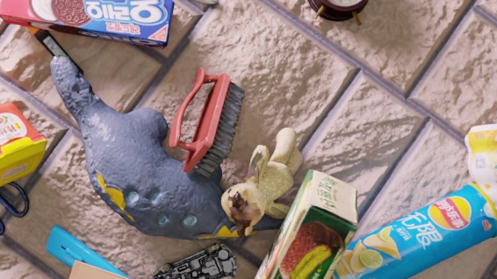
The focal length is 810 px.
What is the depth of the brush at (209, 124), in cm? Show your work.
Edge pixels: (227, 75), (186, 172)
Real size parallel to the image plane ≈ 12.6 cm
Size in the image = √((227 − 186)² + (172 − 75)²) = 105 px
Depth = focal length × real size ÷ size in the image = 810 × 12.6 ÷ 105 = 97.2 cm
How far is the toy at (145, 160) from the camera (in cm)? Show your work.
Edge pixels: (50, 61), (239, 237)
Real size parallel to the image plane ≈ 30.8 cm
Size in the image = √((239 − 50)² + (237 − 61)²) = 258 px
Depth = focal length × real size ÷ size in the image = 810 × 30.8 ÷ 258 = 96.7 cm
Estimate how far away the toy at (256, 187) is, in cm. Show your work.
Edge pixels: (295, 131), (231, 221)
Real size parallel to the image plane ≈ 13.0 cm
Size in the image = √((295 − 231)² + (221 − 131)²) = 110 px
Depth = focal length × real size ÷ size in the image = 810 × 13.0 ÷ 110 = 95.7 cm
